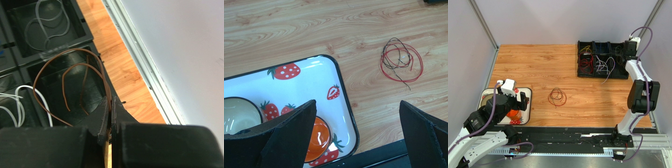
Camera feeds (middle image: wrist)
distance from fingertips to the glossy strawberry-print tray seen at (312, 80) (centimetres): 27.7
